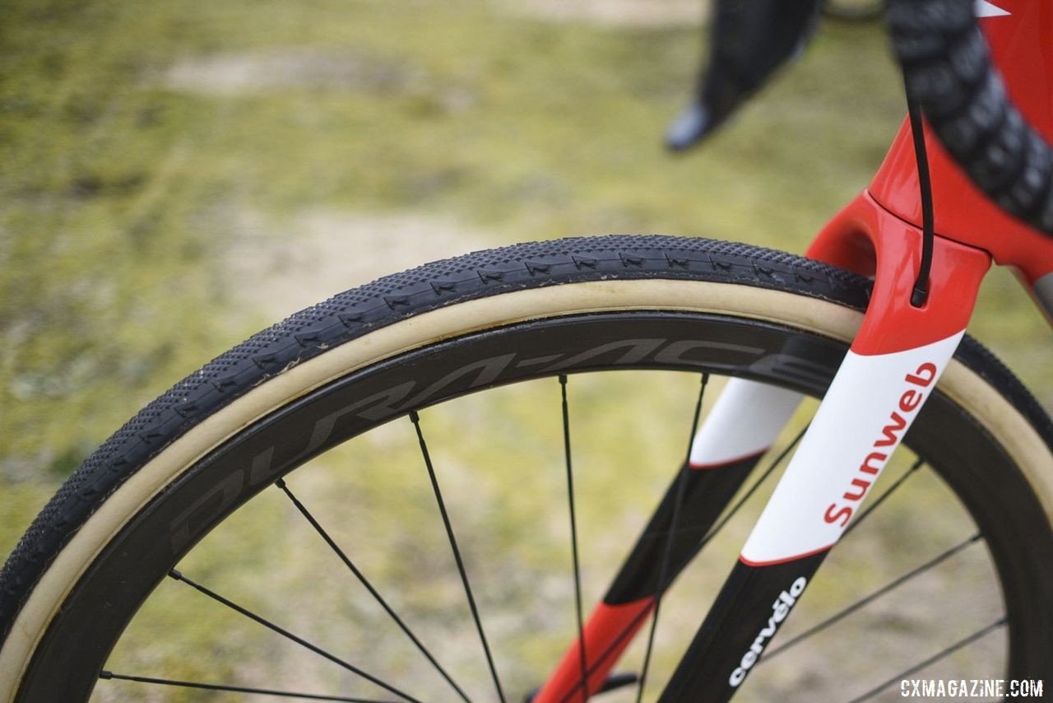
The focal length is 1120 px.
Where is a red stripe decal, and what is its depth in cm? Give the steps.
Position in the image: (786, 559)
Endpoints: (738, 560), (835, 543)
Apparent size = sqrt((835 - 738)^2 + (560 - 543)^2) = 98 px
True size ≈ 5.4 cm
Distance from the camera = focal length * true size / apparent size = 1120 * 5.4 / 98 = 61.7 cm
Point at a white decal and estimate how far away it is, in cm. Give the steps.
Position in the image: (846, 450)
Endpoints: (762, 564), (959, 332)
Apparent size = sqrt((959 - 762)^2 + (564 - 332)^2) = 304 px
True size ≈ 16.1 cm
Distance from the camera = focal length * true size / apparent size = 1120 * 16.1 / 304 = 59.3 cm
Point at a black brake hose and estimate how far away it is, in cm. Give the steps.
Position in the image: (925, 202)
Endpoints: (909, 89), (924, 304)
Apparent size = sqrt((924 - 909)^2 + (304 - 89)^2) = 216 px
True size ≈ 10.9 cm
Distance from the camera = focal length * true size / apparent size = 1120 * 10.9 / 216 = 56.5 cm
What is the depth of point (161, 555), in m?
0.575
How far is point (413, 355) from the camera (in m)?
0.564
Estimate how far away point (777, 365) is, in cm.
61.2
